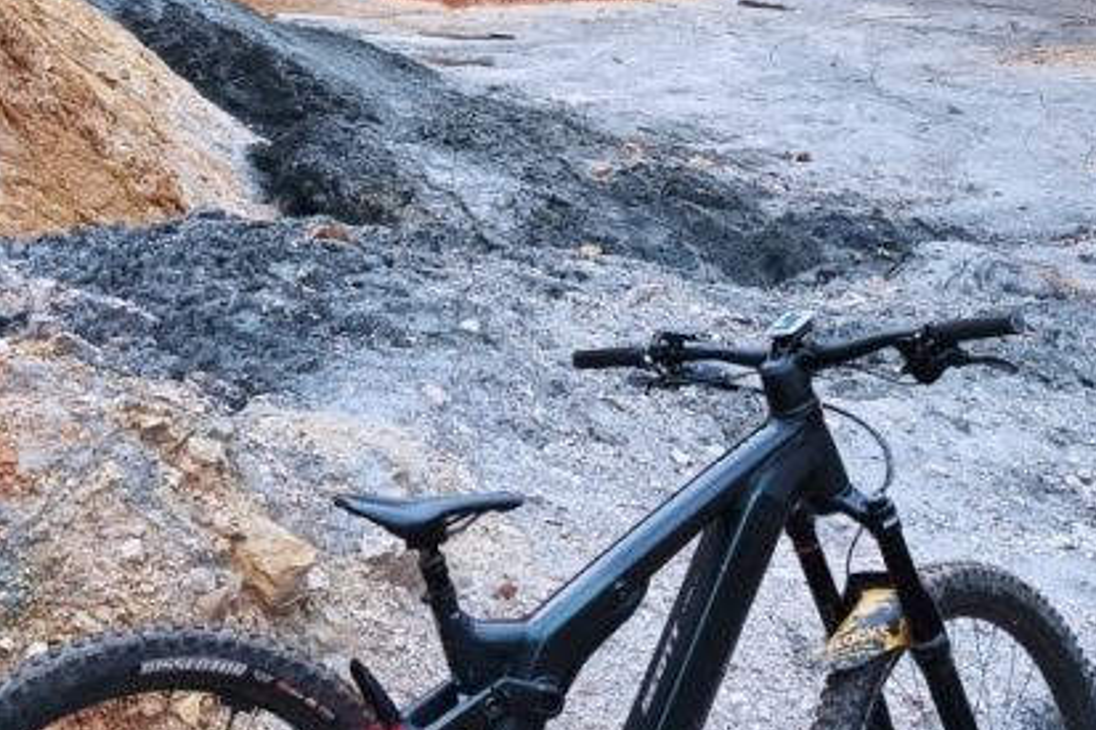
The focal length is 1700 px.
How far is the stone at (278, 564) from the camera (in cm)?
306.1
